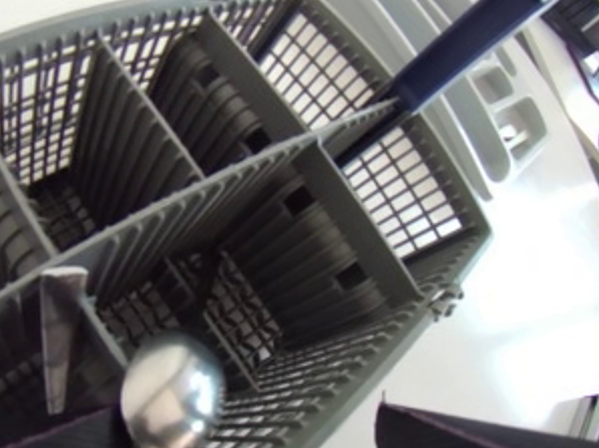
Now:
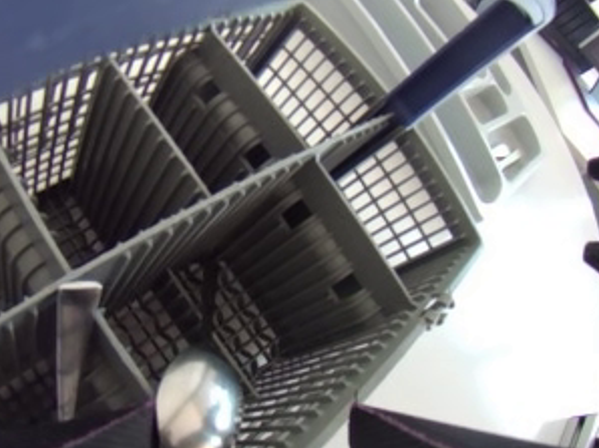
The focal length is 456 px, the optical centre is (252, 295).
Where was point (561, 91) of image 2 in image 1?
[565, 74]
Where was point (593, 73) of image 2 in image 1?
[597, 56]
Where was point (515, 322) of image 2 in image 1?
[527, 301]
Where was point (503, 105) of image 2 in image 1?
[509, 86]
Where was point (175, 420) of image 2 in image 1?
moved
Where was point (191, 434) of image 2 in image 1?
moved
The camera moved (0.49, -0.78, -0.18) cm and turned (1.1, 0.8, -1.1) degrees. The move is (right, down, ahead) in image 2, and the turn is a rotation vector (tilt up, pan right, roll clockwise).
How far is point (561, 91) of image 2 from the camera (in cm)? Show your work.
Same point in image 1: (565, 74)
Lens distortion: too large to triangulate
Depth: about 84.5 cm
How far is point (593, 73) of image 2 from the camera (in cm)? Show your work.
Same point in image 1: (597, 56)
Lens distortion: too large to triangulate
Depth: about 104.4 cm
